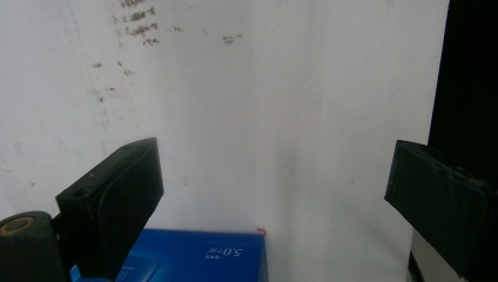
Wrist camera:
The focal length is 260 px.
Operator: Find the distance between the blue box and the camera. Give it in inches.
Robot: Roughly 9.9 in
